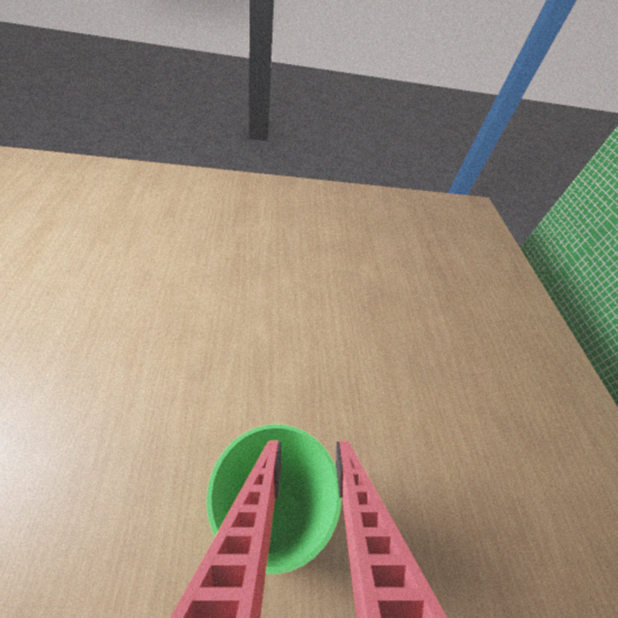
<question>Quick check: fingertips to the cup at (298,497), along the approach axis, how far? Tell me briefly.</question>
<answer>13.8 cm or so.</answer>
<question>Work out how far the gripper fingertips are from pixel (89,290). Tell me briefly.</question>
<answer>41.5 cm in a straight line.</answer>
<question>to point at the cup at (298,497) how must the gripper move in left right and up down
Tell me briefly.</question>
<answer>Shift it 0.9 cm to the left and 14.5 cm down.</answer>
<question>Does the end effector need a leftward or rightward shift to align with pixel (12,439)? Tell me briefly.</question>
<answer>It's left for pixel (12,439).</answer>
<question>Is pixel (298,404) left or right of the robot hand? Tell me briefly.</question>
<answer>left</answer>
